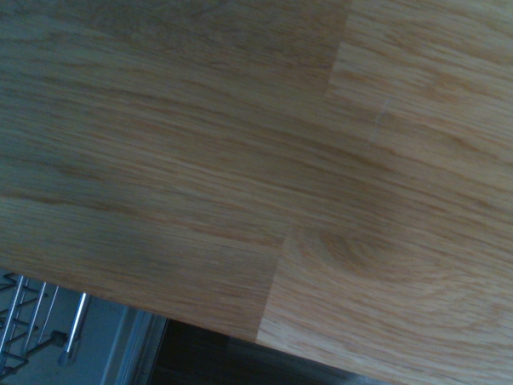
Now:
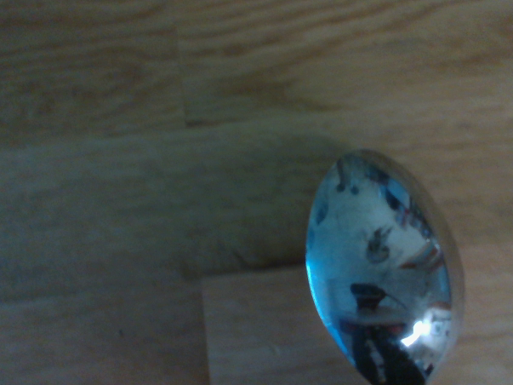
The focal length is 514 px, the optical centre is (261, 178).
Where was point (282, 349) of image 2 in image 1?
out of view
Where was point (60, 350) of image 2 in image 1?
out of view
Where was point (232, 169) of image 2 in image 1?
out of view
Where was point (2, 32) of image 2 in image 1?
out of view
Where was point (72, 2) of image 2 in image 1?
out of view
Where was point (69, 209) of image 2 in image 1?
out of view
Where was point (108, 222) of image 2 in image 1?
out of view
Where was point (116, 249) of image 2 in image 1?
out of view
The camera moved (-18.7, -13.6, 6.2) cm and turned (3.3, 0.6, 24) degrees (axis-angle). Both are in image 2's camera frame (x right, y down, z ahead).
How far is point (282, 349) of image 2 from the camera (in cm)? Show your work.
Same point in image 1: out of view, so can't triangulate
Estimated depth ≈ 15.4 cm
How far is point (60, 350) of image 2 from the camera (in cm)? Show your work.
Same point in image 1: out of view, so can't triangulate
Estimated depth ≈ 15.5 cm
